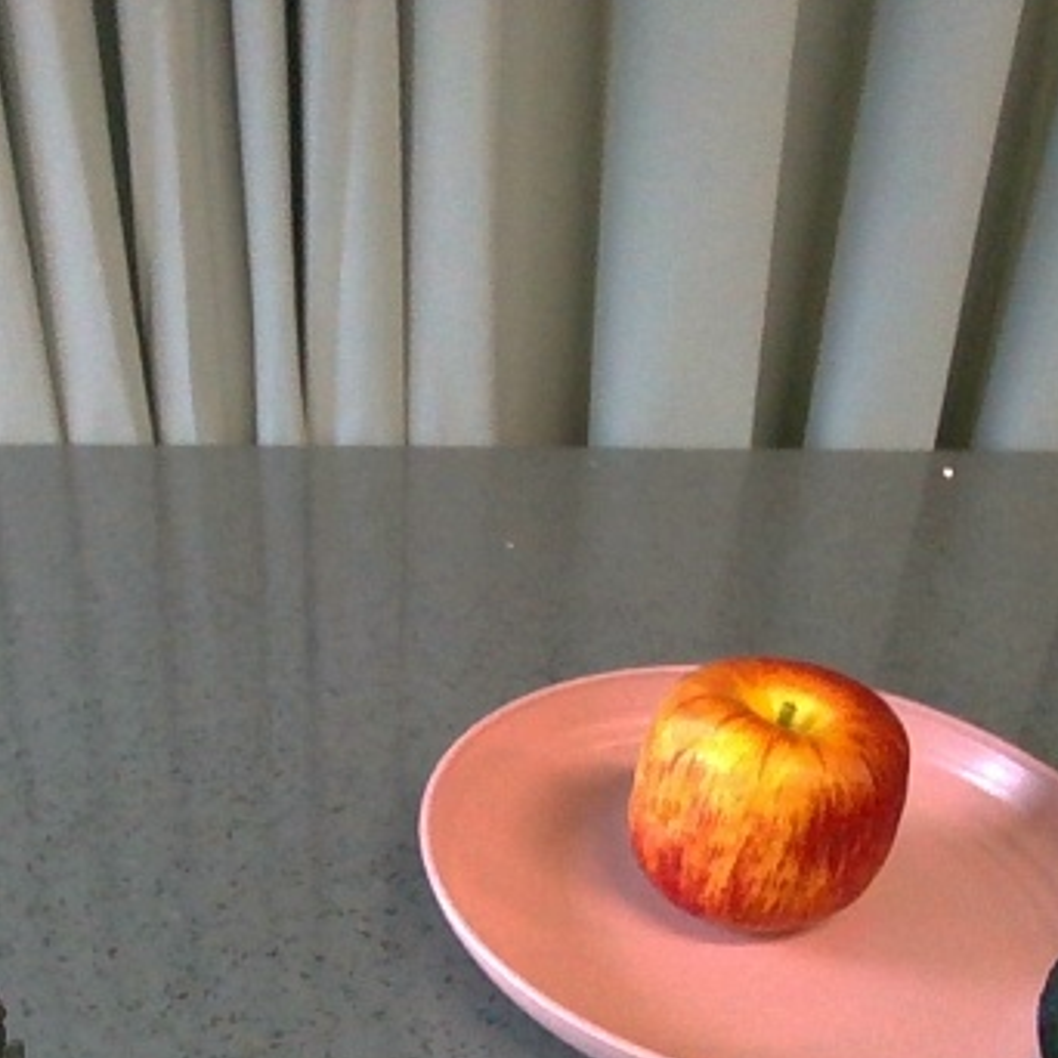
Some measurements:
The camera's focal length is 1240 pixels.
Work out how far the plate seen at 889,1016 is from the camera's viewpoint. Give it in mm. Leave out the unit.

309

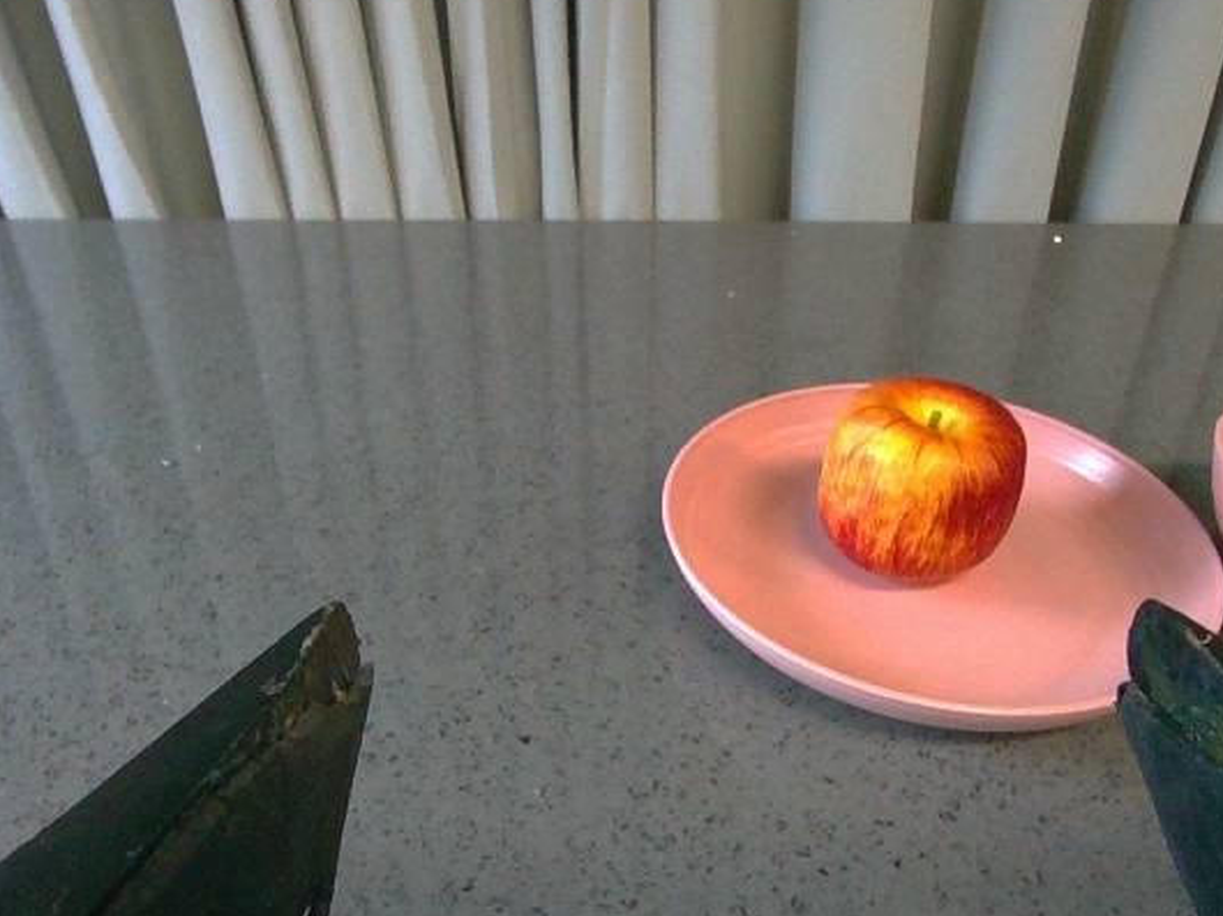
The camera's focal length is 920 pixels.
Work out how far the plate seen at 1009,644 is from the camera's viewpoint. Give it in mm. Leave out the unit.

309

